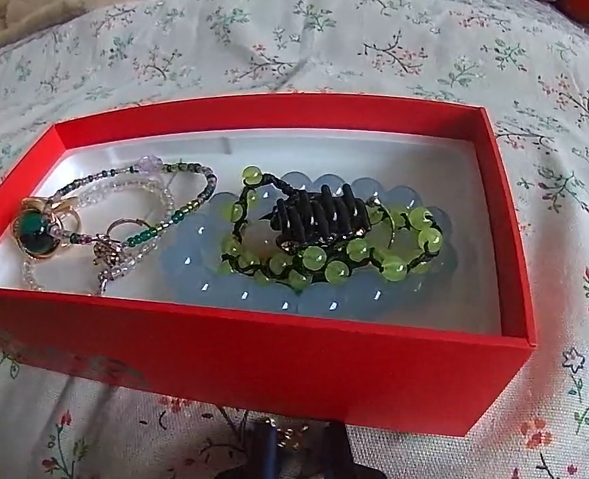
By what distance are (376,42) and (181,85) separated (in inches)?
6.82

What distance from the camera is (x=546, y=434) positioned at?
10.2cm

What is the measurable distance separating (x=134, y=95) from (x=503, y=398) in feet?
1.165

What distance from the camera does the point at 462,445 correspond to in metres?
0.105

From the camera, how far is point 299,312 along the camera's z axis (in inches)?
3.74

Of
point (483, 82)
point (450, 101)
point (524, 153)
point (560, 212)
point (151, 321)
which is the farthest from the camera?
point (483, 82)

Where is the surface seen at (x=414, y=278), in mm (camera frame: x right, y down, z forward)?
(29, 9, 96)

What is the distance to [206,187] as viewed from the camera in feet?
0.428

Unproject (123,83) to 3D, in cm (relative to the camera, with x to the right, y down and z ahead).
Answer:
(-16.9, -16.6, 37.5)

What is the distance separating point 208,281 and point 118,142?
9.9 cm

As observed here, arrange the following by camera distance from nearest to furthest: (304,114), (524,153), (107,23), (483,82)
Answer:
(304,114) < (524,153) < (483,82) < (107,23)

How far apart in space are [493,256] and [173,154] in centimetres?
12.3

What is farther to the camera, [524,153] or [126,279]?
[524,153]

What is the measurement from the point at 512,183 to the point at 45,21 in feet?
2.137

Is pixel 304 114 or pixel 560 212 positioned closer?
pixel 304 114

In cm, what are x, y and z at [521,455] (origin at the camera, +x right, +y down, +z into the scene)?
(7.0, 6.2, 9.9)

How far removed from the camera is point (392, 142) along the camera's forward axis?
0.136 meters

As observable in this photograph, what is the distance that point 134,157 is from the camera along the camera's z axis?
166 mm

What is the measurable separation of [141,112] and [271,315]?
0.396 ft

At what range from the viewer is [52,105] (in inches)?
14.02

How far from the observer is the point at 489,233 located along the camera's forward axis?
0.103 metres

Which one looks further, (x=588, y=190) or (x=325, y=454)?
(x=588, y=190)

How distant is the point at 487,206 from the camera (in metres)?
0.110
